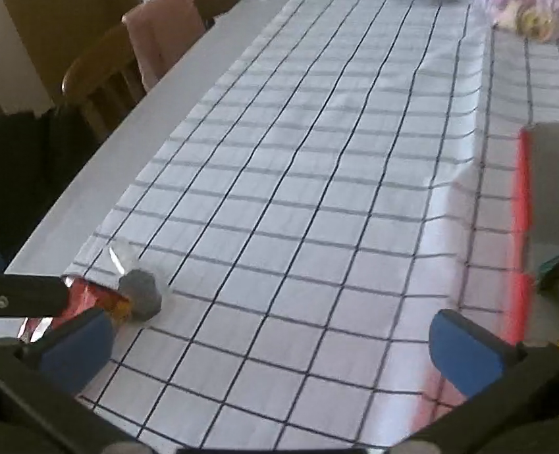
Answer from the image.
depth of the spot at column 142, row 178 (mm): 522
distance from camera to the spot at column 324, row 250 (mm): 395
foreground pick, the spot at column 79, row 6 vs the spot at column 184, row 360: spot at column 184, row 360
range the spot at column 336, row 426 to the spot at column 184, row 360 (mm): 125
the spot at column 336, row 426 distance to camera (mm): 290
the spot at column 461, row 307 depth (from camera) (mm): 327
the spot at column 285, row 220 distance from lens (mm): 427
